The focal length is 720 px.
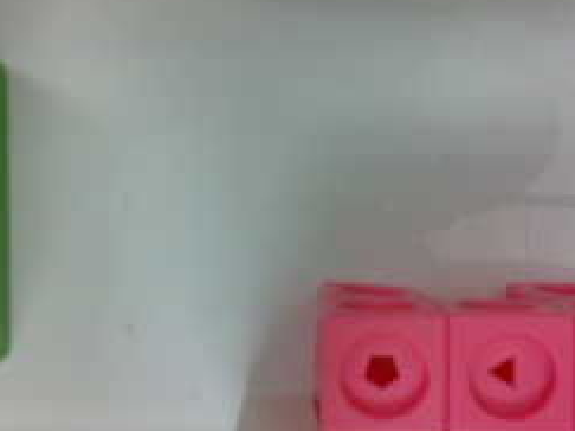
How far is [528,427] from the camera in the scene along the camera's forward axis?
0.103m

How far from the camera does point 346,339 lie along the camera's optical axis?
10.4 cm

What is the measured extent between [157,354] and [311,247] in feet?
0.122

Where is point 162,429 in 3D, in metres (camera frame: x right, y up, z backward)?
(-0.025, -0.042, -0.144)

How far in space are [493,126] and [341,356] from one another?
65 millimetres

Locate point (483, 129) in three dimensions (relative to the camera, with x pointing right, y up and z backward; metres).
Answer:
(0.039, 0.017, -0.145)

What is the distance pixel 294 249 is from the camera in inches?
5.68

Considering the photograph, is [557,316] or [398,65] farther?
[398,65]

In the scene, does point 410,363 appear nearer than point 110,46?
Yes

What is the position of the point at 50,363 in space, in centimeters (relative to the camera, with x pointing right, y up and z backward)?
(-4.7, -2.9, -14.4)

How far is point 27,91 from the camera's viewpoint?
0.144 m

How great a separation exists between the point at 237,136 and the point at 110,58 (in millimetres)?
29

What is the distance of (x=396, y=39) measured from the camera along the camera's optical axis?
0.145 meters

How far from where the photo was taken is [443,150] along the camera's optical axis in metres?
0.144

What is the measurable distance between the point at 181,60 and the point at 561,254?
0.278 feet

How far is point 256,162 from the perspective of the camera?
0.144 metres

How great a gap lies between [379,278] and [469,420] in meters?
0.045

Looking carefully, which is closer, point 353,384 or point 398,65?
point 353,384

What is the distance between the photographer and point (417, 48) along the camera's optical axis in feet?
0.474

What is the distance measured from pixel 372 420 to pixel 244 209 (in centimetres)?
5.5

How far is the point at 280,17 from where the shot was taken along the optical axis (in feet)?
0.474
